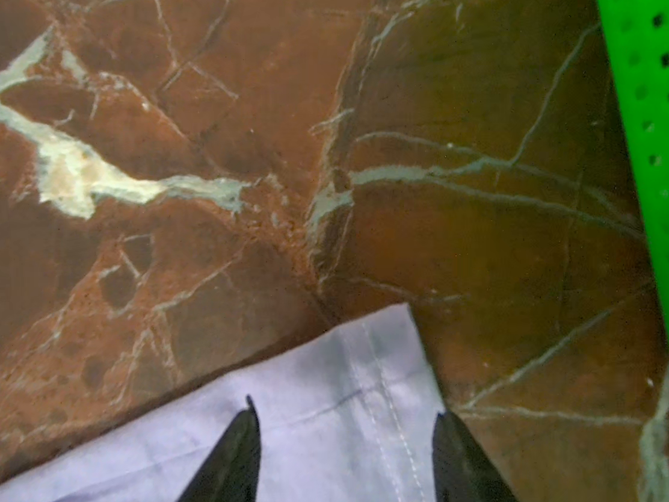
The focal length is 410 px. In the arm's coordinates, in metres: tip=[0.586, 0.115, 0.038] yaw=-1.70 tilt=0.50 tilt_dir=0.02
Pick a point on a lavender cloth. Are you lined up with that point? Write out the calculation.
Lavender cloth: pixel (346, 396)
Going straight down, the gripper lands at: (345, 384)
Gap right in the picture: about 0.001 m
Gap up in the picture: about -0.004 m
Picture right, in the arm's axes = (cos(yaw), sin(yaw)) = (cos(-1.70), sin(-1.70)) = (-0.129, -0.992)
Picture up, in the arm's axes = (-sin(yaw), cos(yaw)) = (0.992, -0.129)
Move = gap right * picture right + gap up * picture up = 0.001 * (-0.129, -0.992) + (-0.004) * (0.992, -0.129) = (-0.004, 0.000) m
New position = tip + move = (0.586, 0.115) + (-0.004, 0.000) = (0.582, 0.115) m
Length of the move = sqrt((-0.004)^2 + 0.000^2) = 0.004 m
Lined up (within 0.02 m)? 0.004 < 0.02, so yes
